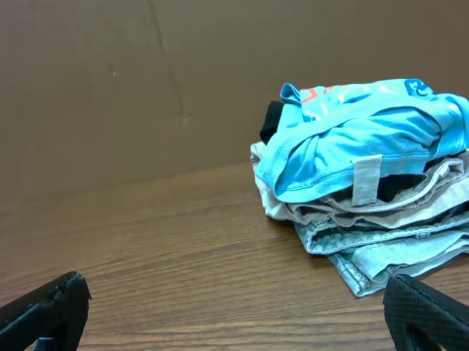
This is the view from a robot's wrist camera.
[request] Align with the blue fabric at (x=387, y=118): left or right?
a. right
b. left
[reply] a
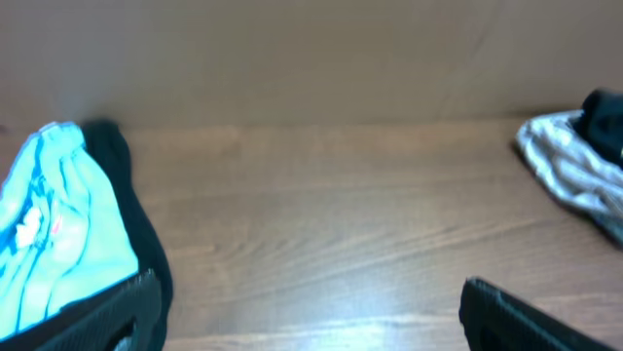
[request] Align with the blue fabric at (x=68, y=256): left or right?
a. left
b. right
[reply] a
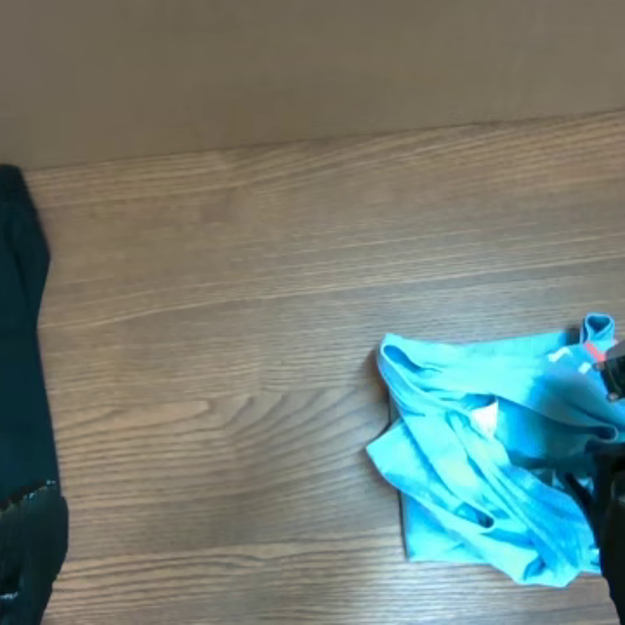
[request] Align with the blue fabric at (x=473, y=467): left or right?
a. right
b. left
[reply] a
